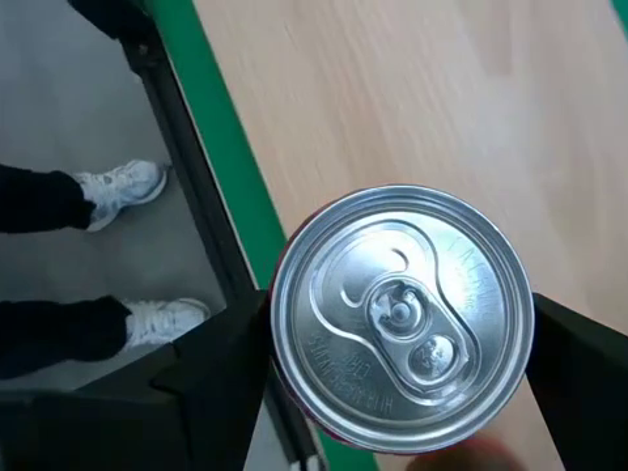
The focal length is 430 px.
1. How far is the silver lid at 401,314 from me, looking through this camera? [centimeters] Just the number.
8.6
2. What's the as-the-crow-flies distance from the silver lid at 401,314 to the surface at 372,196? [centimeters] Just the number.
2.6
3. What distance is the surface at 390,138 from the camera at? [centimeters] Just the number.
21.0
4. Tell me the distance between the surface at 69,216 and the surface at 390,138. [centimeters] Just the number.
99.5
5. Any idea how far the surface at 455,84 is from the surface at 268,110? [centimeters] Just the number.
9.7
